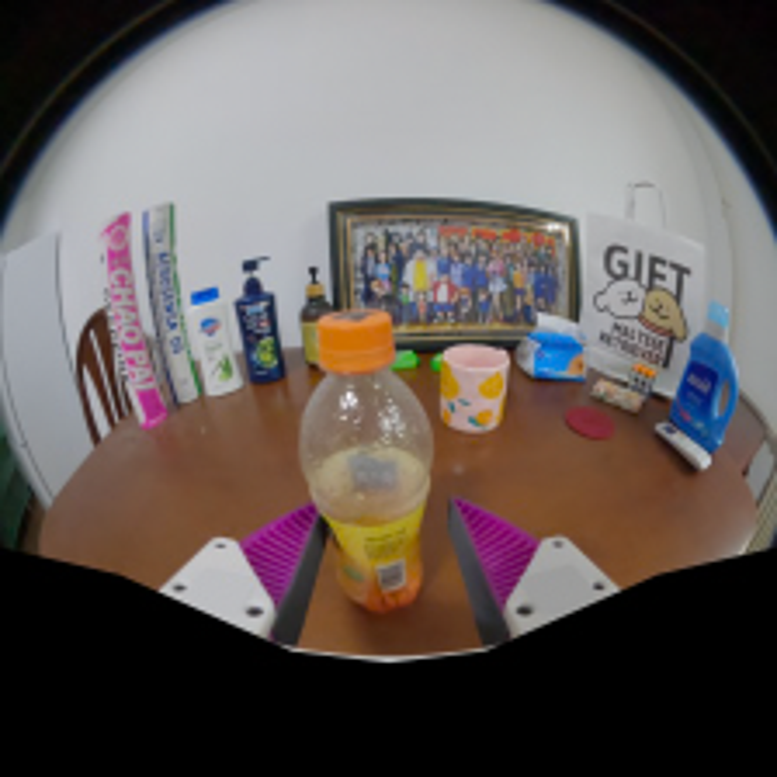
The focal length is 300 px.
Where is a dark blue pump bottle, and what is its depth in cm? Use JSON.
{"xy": [261, 327], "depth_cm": 52.0}
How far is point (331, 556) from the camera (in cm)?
23.7
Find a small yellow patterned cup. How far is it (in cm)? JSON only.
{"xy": [476, 386], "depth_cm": 36.8}
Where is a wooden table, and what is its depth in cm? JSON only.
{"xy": [192, 470], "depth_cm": 33.6}
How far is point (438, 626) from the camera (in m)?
0.171
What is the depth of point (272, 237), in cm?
63.6
